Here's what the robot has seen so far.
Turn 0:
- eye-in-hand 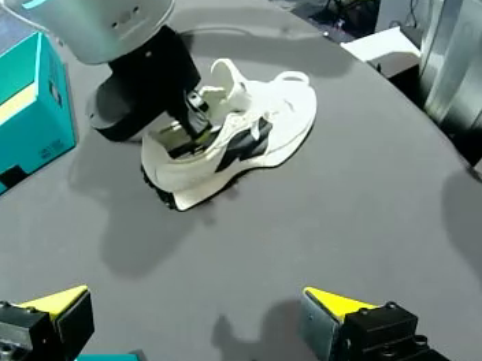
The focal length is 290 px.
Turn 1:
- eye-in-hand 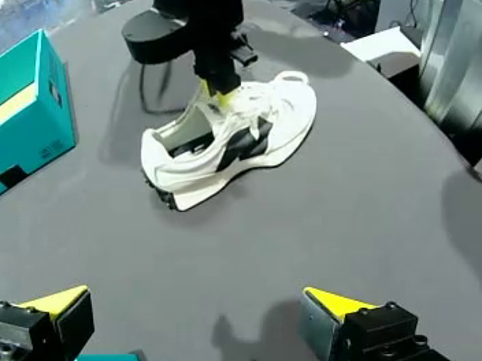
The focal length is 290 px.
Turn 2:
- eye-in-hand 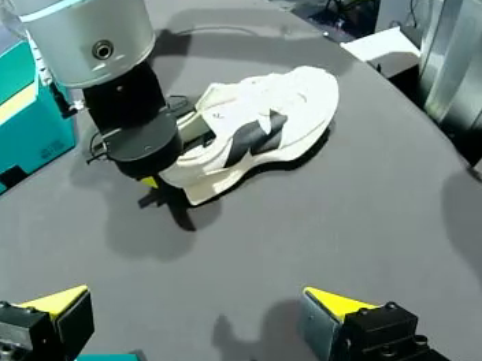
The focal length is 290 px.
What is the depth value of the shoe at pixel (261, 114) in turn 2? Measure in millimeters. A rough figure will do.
approximately 362 millimetres
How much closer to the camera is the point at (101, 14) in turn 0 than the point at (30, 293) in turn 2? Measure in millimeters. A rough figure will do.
200 millimetres
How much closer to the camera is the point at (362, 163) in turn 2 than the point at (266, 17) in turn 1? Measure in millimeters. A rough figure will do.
245 millimetres
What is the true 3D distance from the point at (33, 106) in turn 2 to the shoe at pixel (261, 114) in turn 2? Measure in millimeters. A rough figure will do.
approximately 369 millimetres
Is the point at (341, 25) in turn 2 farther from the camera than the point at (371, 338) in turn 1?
yes
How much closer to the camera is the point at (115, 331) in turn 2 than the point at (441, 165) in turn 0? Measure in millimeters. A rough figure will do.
92 millimetres
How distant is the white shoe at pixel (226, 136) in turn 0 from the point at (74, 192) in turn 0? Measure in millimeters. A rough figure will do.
approximately 290 millimetres
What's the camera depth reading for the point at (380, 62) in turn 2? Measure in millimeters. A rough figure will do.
approximately 890 millimetres
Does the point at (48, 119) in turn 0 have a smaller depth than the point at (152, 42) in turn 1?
no
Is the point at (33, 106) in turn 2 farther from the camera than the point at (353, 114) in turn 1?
no
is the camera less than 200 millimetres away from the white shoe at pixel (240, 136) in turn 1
no
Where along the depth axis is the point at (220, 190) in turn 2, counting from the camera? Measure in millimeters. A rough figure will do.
approximately 407 millimetres
